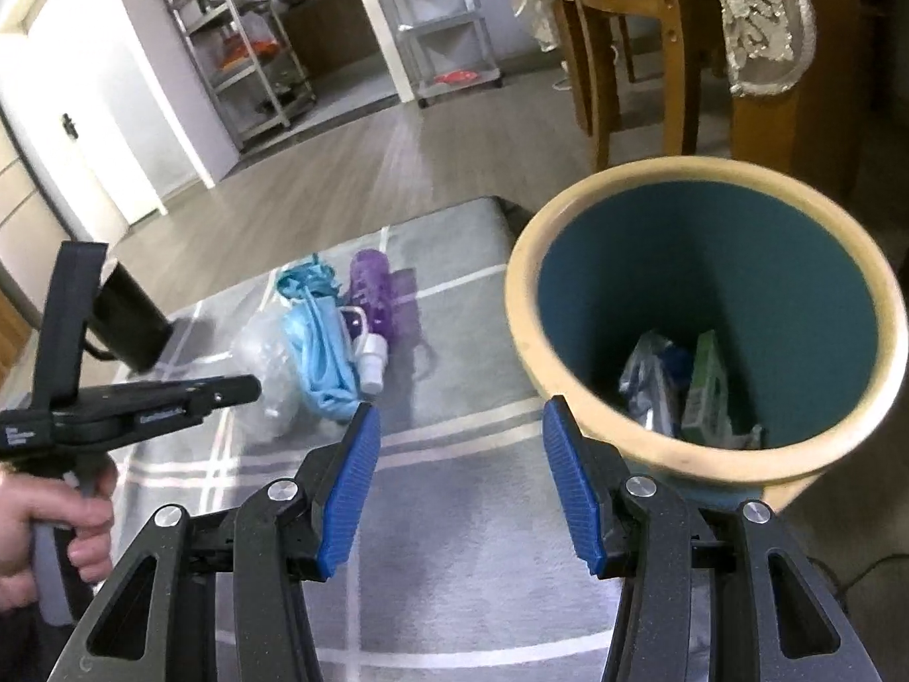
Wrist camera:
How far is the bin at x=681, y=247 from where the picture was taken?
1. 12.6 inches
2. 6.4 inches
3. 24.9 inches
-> 1.
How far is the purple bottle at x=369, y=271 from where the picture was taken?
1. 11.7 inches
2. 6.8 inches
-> 1.
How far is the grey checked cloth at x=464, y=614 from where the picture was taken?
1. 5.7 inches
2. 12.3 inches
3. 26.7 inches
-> 1.
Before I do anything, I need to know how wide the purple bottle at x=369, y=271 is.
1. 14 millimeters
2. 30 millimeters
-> 2.
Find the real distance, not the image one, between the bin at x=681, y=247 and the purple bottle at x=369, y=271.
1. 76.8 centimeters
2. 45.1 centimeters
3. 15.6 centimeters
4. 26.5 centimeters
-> 4.
